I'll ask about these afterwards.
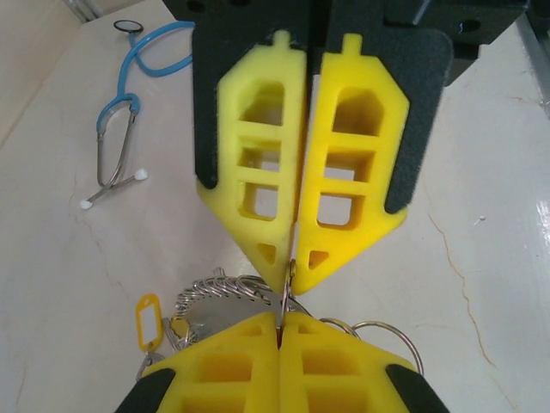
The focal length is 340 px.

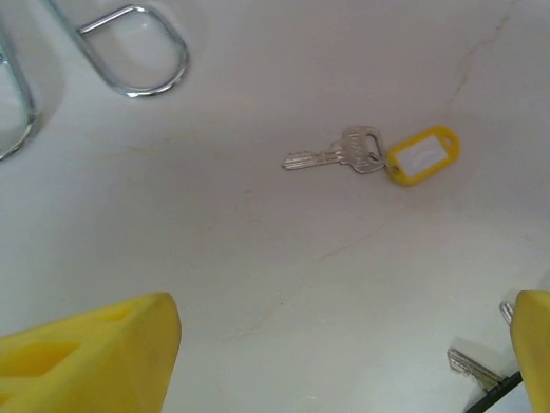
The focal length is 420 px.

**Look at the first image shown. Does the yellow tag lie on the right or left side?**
left

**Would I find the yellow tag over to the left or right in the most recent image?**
right

